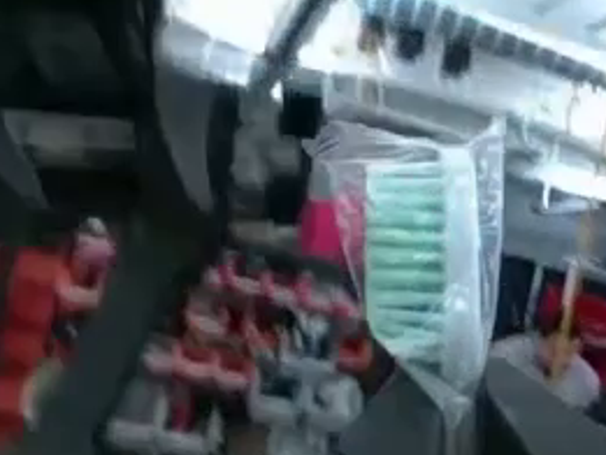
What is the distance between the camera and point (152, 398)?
2028mm

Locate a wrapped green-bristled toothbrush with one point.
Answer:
(416, 268)

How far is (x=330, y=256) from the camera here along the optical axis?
212.6cm

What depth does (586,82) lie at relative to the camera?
4456 mm

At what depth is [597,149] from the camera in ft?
15.544

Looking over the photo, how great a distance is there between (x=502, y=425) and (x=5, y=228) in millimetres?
141

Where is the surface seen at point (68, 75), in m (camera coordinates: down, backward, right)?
(-0.046, -0.240, -0.071)

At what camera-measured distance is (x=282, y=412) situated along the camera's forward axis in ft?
6.629

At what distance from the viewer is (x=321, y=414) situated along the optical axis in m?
2.027

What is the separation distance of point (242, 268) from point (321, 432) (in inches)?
19.73

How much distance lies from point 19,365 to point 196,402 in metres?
0.726

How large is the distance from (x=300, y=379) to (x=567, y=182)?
11.479 feet

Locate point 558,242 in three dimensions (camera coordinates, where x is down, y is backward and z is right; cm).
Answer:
(10.5, -505.0, 177.5)

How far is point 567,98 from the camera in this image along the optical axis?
461.7cm

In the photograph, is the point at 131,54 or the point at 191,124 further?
the point at 131,54

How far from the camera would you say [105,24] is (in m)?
0.253
